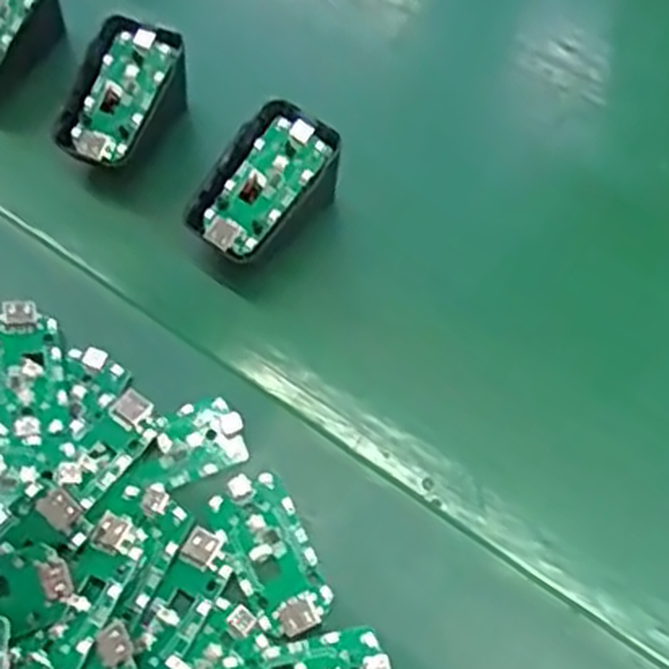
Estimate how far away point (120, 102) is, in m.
0.417
